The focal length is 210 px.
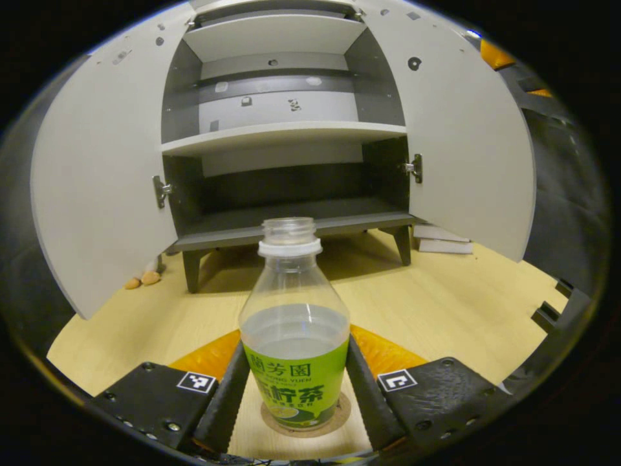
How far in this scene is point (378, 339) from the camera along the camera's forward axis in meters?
0.109

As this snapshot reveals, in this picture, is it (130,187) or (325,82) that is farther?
(325,82)

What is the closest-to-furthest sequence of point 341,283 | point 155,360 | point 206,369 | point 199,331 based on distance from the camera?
1. point 206,369
2. point 155,360
3. point 199,331
4. point 341,283

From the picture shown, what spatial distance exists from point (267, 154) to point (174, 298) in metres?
0.455

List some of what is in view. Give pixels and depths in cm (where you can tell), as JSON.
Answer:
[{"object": "clear bottle", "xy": [295, 336]}, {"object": "grey cabinet", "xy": [287, 133], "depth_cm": 31.3}, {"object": "round cork coaster", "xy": [340, 417]}]

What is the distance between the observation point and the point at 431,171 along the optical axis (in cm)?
28.0

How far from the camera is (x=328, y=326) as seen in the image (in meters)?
0.096

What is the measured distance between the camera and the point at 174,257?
552 millimetres

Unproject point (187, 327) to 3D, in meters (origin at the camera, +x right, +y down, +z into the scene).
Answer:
(-0.205, 0.182, 0.270)

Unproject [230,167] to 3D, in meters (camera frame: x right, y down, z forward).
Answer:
(-0.208, -0.197, 0.493)

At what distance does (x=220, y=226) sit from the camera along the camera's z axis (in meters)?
0.376

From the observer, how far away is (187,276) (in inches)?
14.20

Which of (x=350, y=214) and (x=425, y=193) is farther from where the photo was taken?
(x=350, y=214)

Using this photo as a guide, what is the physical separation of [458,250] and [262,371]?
534 mm

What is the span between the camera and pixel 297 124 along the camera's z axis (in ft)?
0.924

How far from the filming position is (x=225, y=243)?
30.9 cm

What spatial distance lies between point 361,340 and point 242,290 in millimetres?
322

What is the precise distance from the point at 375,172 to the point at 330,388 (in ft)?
1.633
